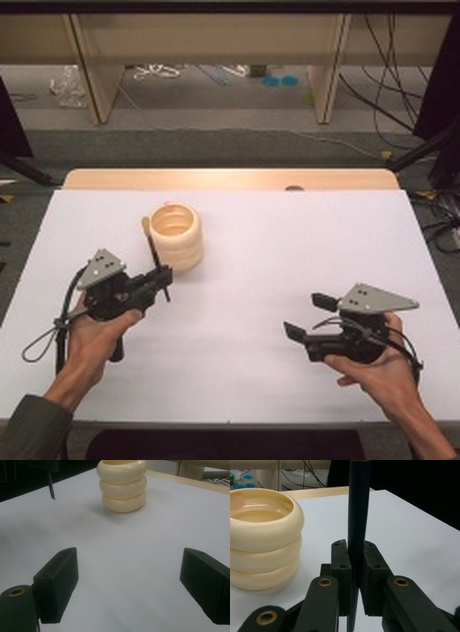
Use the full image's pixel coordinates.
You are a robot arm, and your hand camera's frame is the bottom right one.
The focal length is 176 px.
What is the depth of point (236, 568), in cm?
18.9
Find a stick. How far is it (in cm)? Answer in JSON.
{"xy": [359, 505], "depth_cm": 7.8}
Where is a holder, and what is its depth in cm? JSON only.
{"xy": [254, 538], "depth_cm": 16.5}
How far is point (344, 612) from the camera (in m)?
0.080
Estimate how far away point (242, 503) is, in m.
0.227
